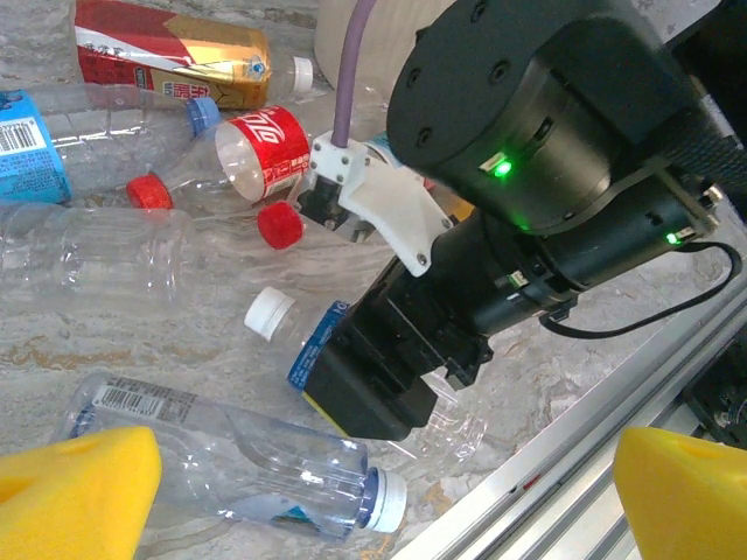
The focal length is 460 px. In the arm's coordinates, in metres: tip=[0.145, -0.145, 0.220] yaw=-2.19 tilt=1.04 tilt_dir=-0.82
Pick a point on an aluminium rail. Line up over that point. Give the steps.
Aluminium rail: at (549, 467)
Where the gripper would land: (275, 521)
Error right in the image ≈ 0.203 m
Error up in the image ≈ 0.045 m
Image right, in the arm's axes = (cos(yaw), sin(yaw)) = (cos(-2.19), sin(-2.19)) = (-0.580, -0.814)
Image up, in the arm's axes = (-sin(yaw), cos(yaw)) = (0.814, -0.580)
Move = error right × image right + error up × image up = 0.203 × (-0.580, -0.814) + 0.045 × (0.814, -0.580) = (-0.081, -0.191) m
Goal = tip + move = (0.145, -0.145) + (-0.081, -0.191) = (0.064, -0.336) m
Length of the move = √((-0.081)² + (-0.191)²) = 0.207 m
Lined up before moving (within 0.02 m)? 0.207 ≥ 0.02, so no
